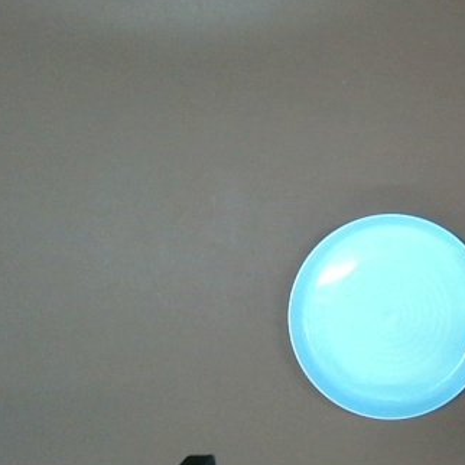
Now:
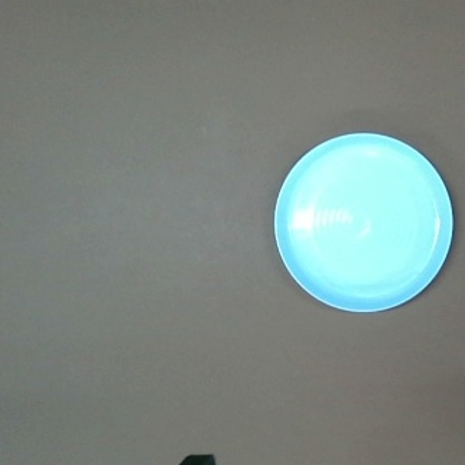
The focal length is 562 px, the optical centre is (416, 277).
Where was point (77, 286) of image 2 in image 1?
[57, 370]
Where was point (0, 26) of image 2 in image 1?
out of view
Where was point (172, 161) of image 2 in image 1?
[177, 232]
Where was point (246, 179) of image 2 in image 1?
[259, 257]
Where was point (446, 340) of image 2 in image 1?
out of view
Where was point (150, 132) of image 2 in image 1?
[154, 198]
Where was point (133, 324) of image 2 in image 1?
[119, 416]
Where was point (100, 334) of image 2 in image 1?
[79, 426]
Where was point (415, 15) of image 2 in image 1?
[458, 83]
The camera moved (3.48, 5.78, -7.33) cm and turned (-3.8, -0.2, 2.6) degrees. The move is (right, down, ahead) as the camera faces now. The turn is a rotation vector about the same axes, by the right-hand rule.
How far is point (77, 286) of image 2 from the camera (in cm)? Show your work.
In image 1: (57, 370)
Lens distortion: small
Corrected for the turn = (57, 370) rotated by (3.8, 0.2, -2.6) degrees = (67, 348)
Disparity in y = 348 − 286 = 62 px
Pixels from centre = 348 − 277 = 71 px
Depth = (focal length × move down − pixels from centre × move ahead) / disparity = (562 × 5.78 − 71 × (-7.33)) / 62 = (3248.36 − (-520.43)) / 62 = 3768.79 / 62 = 60.8 cm
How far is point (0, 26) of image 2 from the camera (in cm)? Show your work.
In image 1: out of view, so can't triangulate
Estimated depth ≈ 58.9 cm
